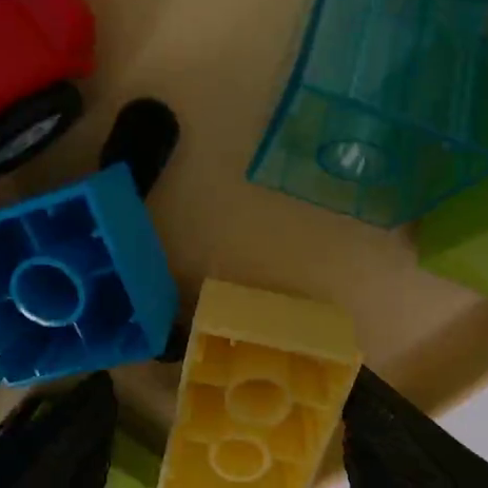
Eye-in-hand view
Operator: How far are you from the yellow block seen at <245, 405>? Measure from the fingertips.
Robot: ~16 mm
